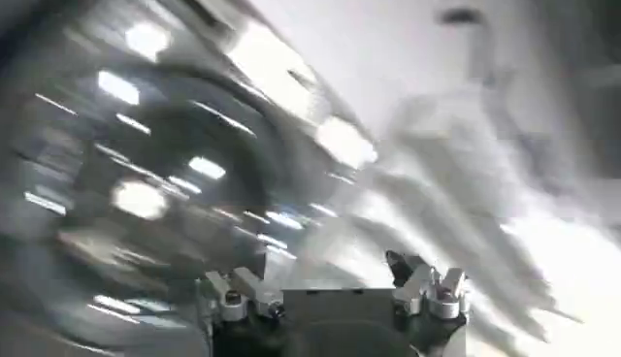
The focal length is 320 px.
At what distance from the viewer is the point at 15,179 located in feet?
1.861

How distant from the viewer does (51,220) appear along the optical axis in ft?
1.956

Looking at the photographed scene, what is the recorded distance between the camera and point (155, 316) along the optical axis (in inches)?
26.86

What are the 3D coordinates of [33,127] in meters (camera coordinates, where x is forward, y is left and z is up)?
(0.585, 0.517, 0.105)

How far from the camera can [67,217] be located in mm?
609

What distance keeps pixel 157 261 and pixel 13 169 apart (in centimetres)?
30.3

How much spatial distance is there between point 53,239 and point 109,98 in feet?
0.943

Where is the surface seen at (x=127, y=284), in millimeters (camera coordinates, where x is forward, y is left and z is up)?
(661, 387, -207)

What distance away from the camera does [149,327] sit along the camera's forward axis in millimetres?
677

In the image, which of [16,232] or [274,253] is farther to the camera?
[274,253]

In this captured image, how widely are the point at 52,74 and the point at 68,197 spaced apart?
0.232 m

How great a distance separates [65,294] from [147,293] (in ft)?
0.468

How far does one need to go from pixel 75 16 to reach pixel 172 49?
0.569 feet

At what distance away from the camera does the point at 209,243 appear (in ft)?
2.393

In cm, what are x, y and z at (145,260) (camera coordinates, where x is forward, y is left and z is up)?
(67.5, 35.8, -16.0)

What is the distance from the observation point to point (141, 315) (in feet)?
2.200

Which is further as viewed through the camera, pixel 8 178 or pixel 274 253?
pixel 274 253

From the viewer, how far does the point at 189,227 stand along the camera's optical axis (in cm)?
71.2

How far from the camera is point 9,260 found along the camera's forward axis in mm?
555

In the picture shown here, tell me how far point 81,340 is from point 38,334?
0.229 feet
